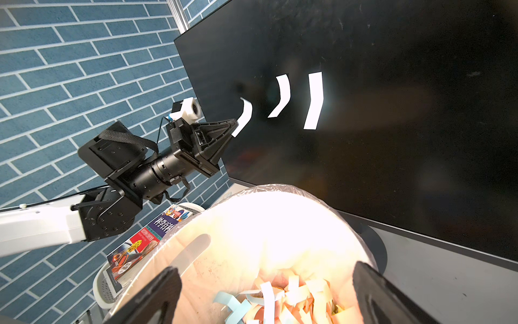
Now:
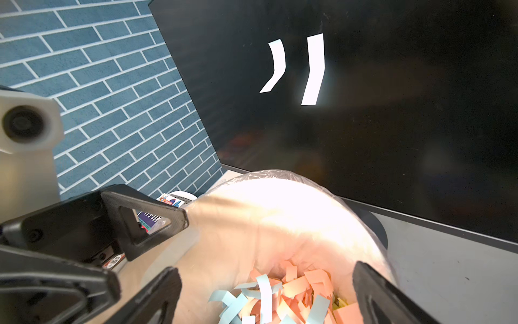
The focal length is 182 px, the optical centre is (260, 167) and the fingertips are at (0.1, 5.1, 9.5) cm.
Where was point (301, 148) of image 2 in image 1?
[304, 165]
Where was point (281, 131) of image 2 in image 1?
[286, 150]
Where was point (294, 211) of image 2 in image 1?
[296, 222]
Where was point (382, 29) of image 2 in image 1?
[376, 66]
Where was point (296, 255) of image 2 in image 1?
[298, 264]
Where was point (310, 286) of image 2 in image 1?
[310, 295]
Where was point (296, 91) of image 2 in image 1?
[299, 117]
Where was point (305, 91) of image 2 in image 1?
[306, 118]
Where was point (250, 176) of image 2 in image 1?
[258, 188]
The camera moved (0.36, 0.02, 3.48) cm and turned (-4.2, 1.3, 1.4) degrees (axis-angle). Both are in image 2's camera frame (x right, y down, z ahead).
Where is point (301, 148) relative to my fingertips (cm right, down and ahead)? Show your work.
In image 1: (304, 165)
Lens distortion: small
Corrected for the turn = (304, 165) rotated by (4.2, -1.3, -1.4) degrees = (300, 151)
Parallax in y = 151 - 148 = 3 px, too small to triangulate
Estimated depth: about 31.8 cm
Right of the camera: about 7.1 cm
Down from the camera: about -3.1 cm
From the fingertips = (right, down, depth) - fingertips = (7.1, -3.1, 31.8) - (0.1, 5.1, 9.5) = (7.0, -8.2, 22.3) cm
Is that point where the fingertips would close? no
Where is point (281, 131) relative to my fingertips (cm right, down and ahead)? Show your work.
In image 1: (286, 150)
Lens distortion: small
Corrected for the turn = (286, 150) rotated by (4.2, -1.3, -1.4) degrees = (281, 136)
Parallax in y = 136 - 131 = 5 px, too small to triangulate
Estimated depth: about 32.3 cm
Right of the camera: about 3.7 cm
Down from the camera: about -5.8 cm
From the fingertips = (right, down, depth) - fingertips = (3.7, -5.8, 32.3) - (0.1, 5.1, 9.5) = (3.6, -10.9, 22.8) cm
Is that point where the fingertips would close? no
